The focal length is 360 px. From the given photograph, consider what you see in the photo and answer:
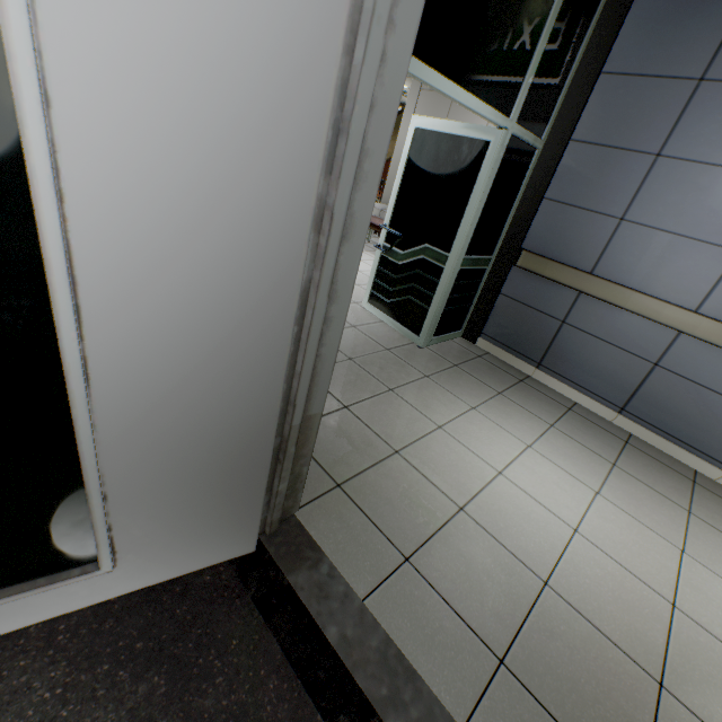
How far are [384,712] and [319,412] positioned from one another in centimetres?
102

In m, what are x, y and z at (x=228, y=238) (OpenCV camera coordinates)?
(-0.30, -0.28, 0.81)

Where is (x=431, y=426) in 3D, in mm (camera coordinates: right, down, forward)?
(513, 480, 2627)

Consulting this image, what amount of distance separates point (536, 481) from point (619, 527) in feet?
1.69

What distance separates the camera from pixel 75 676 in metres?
1.09

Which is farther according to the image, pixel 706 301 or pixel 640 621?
pixel 706 301

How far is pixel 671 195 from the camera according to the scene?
2824 mm

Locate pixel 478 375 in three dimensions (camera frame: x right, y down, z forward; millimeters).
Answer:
(1160, 139, 3551)

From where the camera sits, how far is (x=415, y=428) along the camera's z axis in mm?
2568

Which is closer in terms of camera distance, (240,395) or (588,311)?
(240,395)

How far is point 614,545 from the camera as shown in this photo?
2.08 m

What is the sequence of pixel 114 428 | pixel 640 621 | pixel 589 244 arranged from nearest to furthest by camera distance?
pixel 114 428
pixel 640 621
pixel 589 244

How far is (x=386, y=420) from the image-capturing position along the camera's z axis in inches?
101

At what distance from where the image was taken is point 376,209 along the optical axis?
8.49 metres

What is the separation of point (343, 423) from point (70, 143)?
78.9 inches

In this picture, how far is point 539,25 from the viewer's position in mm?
2531

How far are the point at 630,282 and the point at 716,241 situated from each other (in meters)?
0.58

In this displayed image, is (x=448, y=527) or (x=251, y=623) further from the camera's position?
(x=448, y=527)

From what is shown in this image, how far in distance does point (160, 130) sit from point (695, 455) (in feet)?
13.6

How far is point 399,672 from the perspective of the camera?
1.31 meters

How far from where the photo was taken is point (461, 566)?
173cm

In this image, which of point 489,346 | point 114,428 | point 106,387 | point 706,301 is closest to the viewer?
point 106,387

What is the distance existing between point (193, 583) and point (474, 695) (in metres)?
1.11
